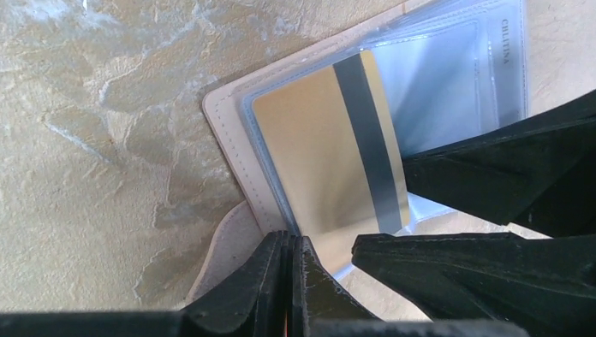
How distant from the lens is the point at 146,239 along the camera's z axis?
0.415 feet

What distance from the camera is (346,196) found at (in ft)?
0.520

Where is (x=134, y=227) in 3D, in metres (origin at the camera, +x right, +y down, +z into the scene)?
(-0.055, 0.020, 0.124)

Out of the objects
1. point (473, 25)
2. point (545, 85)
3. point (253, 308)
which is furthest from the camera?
point (545, 85)

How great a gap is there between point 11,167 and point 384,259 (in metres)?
0.117

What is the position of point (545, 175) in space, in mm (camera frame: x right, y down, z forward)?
(94, 3, 136)

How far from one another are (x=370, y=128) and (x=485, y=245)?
0.070 m

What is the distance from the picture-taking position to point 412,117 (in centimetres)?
16.6

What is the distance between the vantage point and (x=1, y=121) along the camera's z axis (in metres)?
0.100

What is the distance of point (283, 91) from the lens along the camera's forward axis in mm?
140

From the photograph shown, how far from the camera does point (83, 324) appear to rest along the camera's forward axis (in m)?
0.032

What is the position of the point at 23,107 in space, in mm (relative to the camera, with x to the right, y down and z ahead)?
(-75, -17, 102)

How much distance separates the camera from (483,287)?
107 millimetres

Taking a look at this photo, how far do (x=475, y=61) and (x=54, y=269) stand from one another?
7.33 inches

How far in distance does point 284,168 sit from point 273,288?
0.202 feet

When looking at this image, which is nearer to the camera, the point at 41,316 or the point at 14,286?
the point at 41,316

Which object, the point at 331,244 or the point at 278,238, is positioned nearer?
the point at 278,238

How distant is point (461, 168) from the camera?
0.152 meters

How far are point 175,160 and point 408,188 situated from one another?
10.6cm

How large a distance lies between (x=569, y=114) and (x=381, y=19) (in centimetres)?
8.3

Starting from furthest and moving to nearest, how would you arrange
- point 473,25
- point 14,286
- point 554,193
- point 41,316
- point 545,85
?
1. point 545,85
2. point 473,25
3. point 554,193
4. point 14,286
5. point 41,316

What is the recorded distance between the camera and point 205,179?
13.4 centimetres

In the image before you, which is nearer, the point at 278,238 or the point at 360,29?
the point at 278,238
